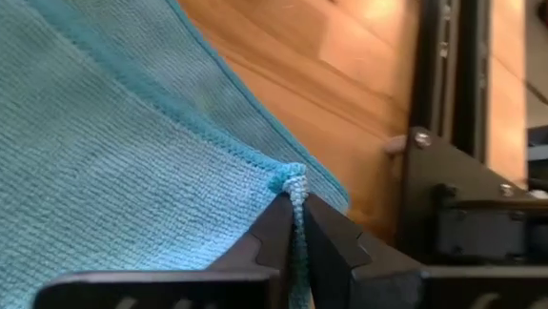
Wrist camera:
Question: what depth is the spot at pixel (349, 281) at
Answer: 0.060 metres

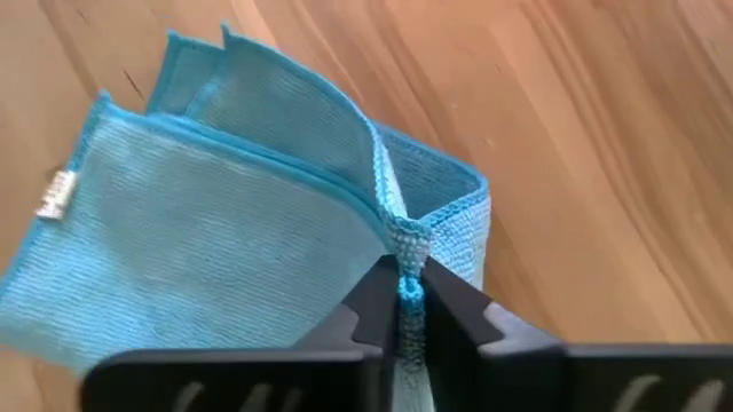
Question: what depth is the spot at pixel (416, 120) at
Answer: 0.170 metres

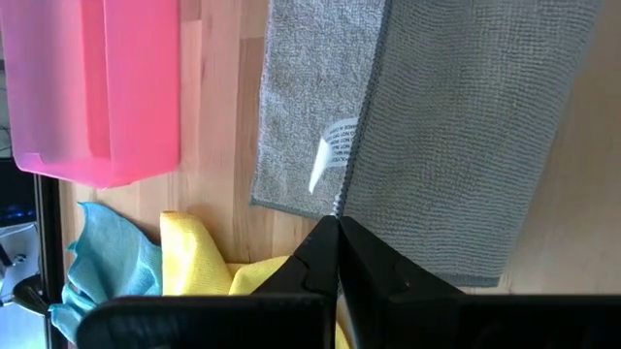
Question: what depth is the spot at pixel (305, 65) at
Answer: 0.212 metres

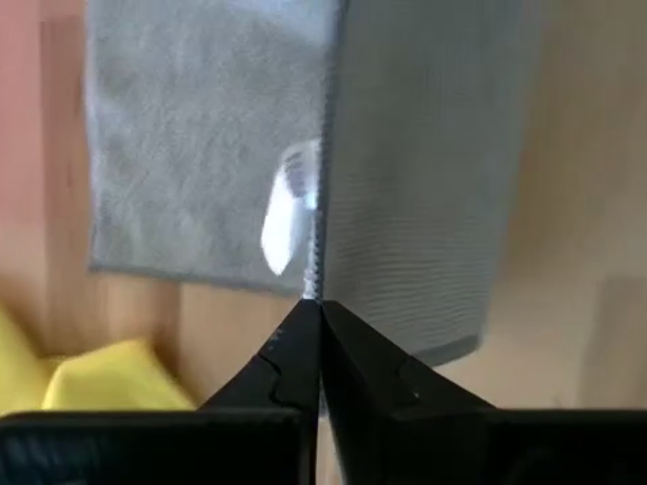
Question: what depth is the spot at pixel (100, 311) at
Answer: 0.226 metres

